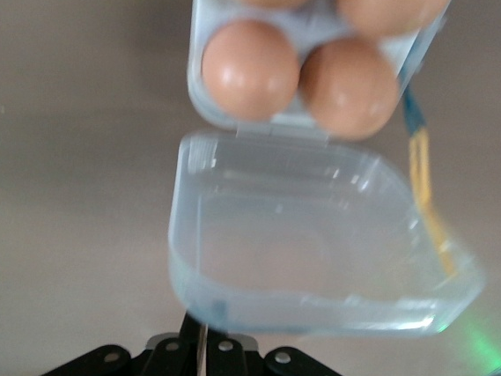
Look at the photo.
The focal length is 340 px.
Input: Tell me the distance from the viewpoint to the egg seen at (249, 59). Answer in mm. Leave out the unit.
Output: 138
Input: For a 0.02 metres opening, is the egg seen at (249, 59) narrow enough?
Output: no
